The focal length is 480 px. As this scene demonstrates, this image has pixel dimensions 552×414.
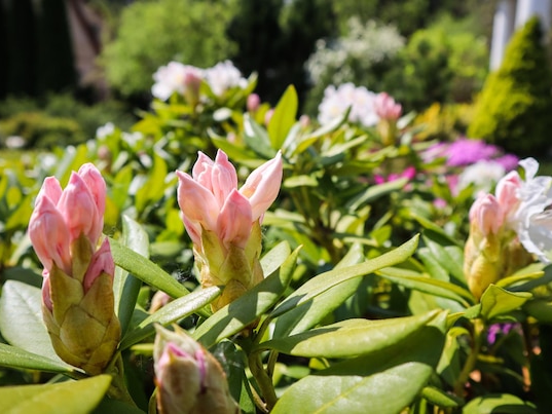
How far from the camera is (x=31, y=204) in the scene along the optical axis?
3.68ft

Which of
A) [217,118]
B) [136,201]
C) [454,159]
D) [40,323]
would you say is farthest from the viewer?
[454,159]

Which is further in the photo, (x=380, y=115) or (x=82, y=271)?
(x=380, y=115)

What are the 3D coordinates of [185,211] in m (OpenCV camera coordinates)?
(-0.09, 0.00, 0.46)

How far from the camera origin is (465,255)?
70cm

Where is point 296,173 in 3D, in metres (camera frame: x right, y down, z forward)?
(0.04, -0.06, 0.91)

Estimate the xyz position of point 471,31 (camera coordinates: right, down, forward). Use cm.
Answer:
(740, -666, 1818)

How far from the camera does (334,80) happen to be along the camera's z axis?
31.0 ft

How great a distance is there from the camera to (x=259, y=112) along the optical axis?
58.3 inches

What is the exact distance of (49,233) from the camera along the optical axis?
0.42 meters

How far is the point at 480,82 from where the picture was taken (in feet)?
46.1

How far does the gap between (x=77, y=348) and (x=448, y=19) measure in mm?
18511

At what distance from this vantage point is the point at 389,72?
9.52 m

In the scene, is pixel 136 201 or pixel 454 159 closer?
pixel 136 201

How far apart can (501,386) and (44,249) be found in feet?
2.47

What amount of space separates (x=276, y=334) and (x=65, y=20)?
1924cm

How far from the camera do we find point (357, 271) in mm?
437

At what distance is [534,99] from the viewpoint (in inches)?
286

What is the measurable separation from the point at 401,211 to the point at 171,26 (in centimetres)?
1207

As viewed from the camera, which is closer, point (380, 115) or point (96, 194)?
point (96, 194)

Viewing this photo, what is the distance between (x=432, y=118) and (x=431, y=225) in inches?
250

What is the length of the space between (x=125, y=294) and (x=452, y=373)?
44 cm

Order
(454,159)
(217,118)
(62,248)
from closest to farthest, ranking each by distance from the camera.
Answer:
1. (62,248)
2. (217,118)
3. (454,159)
